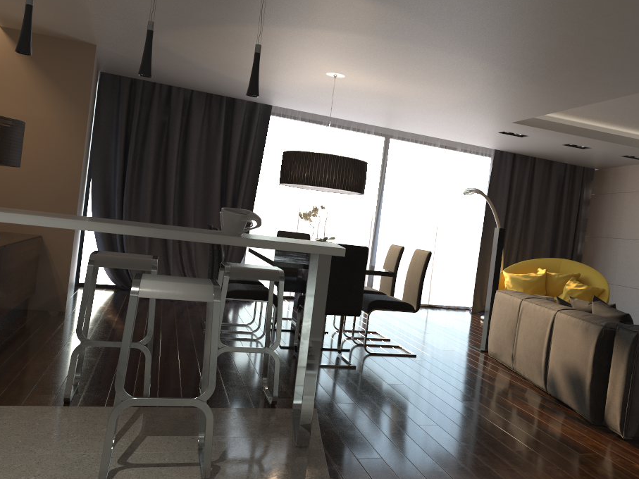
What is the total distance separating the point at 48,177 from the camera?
19.8 ft

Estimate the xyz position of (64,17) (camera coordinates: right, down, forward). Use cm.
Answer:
(-203, -179, 528)

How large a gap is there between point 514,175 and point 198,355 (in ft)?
20.4

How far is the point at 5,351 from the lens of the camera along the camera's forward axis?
446cm

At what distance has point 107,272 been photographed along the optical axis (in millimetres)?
7882

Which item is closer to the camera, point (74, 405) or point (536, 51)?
point (74, 405)

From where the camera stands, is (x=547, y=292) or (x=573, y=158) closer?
(x=547, y=292)

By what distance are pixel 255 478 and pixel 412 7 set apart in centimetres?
280

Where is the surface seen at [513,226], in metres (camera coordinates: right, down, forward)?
(3.03, -0.20, 9.44)

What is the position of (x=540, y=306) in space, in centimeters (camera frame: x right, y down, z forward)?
(179, 54, 486)

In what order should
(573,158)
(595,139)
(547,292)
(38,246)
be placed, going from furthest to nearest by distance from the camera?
(573,158), (547,292), (595,139), (38,246)

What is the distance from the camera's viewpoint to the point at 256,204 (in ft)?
27.7

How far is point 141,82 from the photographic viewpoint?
7.67 m

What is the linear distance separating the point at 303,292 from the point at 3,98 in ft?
10.4

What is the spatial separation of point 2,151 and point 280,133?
402 centimetres

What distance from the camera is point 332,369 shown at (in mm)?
4794

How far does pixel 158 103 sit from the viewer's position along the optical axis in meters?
7.76

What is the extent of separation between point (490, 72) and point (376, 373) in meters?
2.60

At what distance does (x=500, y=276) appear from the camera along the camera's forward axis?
813 cm

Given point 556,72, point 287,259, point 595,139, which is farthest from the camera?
point 595,139

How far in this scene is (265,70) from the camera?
20.0 ft

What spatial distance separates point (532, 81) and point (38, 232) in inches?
182

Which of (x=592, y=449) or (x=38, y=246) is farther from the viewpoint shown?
(x=38, y=246)
